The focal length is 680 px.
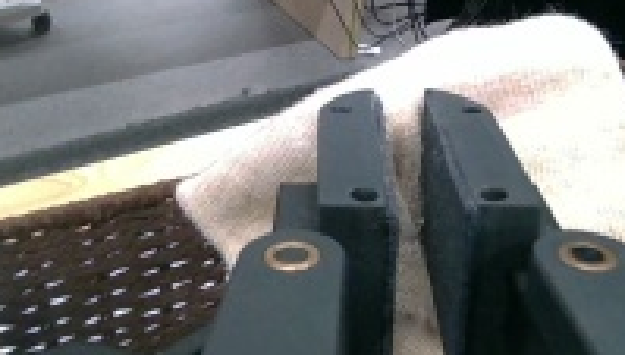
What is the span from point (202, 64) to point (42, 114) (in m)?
0.437

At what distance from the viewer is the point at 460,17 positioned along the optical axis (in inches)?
67.12

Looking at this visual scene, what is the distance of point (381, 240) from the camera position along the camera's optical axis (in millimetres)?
81

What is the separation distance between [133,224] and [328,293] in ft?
0.807

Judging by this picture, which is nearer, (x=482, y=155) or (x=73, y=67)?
(x=482, y=155)

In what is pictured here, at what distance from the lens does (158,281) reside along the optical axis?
322mm

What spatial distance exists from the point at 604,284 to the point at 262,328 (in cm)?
3.2

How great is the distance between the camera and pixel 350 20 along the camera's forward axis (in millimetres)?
1856

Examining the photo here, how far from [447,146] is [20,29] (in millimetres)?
2055

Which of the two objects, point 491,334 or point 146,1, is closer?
point 491,334

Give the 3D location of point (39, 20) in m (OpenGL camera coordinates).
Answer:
(-0.770, 0.445, -1.907)

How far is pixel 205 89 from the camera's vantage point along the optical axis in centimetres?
173.6

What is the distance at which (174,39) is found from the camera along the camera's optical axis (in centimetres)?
193.4

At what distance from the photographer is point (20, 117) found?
159.0 centimetres

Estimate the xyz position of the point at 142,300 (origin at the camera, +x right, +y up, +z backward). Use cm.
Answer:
(-7.8, -5.6, -32.3)

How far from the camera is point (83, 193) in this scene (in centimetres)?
48.9

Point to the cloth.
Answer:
(544, 111)
